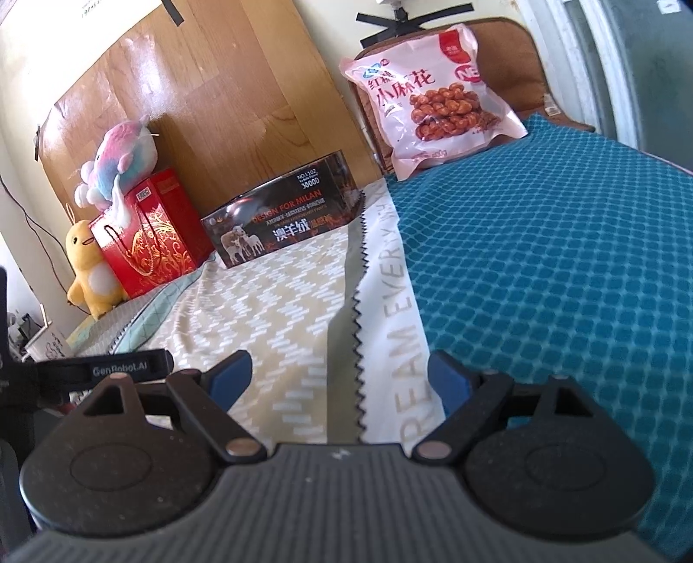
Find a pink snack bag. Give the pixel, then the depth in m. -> x=438, y=93, 0.395 meters
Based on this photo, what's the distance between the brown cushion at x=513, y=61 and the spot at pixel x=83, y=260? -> That's roughly 0.958 meters.
